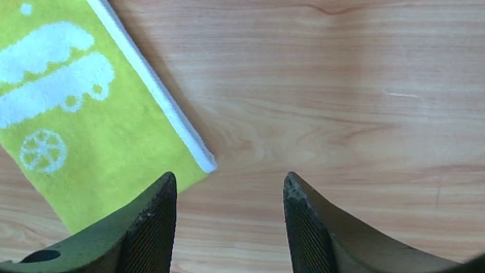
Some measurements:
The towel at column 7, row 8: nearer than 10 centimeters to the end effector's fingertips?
no
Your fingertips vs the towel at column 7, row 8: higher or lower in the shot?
lower
